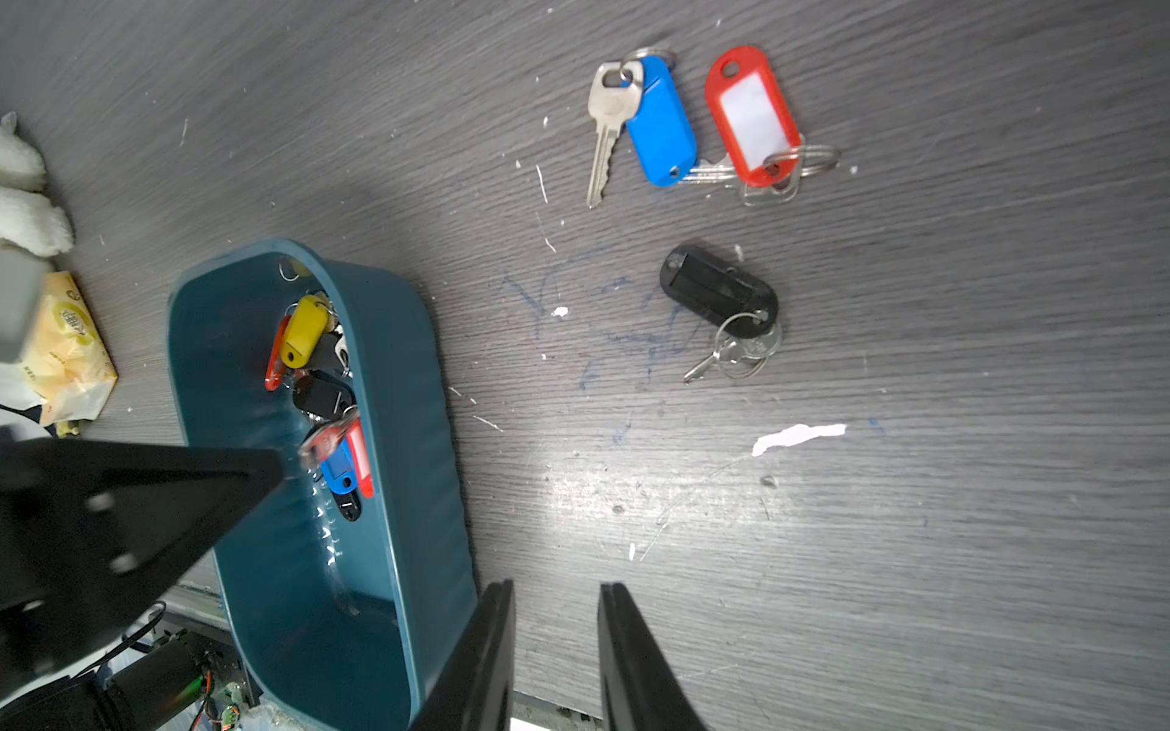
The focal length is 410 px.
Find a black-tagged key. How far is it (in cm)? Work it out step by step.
Position in the image: (709, 285)
Edge pixels: (665, 260), (773, 323)
Size in pixels = sqrt((773 - 665)**2 + (323 - 260)**2) = 125 px
True size ~ 4.9 cm
Depth = focal length * true size / size in pixels = 410 * 4.9 / 125 = 16.1 cm
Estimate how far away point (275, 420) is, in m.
0.276
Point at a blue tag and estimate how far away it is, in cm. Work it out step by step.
Position in the image: (660, 125)
Edge pixels: (630, 132), (684, 111)
Size in pixels = sqrt((684 - 630)**2 + (132 - 111)**2) = 58 px
True size ~ 2.2 cm
Depth = focal length * true size / size in pixels = 410 * 2.2 / 58 = 15.6 cm
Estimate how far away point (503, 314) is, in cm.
21.8
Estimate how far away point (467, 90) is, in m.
0.206
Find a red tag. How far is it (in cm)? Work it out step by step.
Position in the image: (749, 110)
Edge pixels: (725, 53), (780, 181)
Size in pixels = sqrt((780 - 725)**2 + (181 - 53)**2) = 139 px
True size ~ 5.0 cm
Depth = focal length * true size / size in pixels = 410 * 5.0 / 139 = 14.7 cm
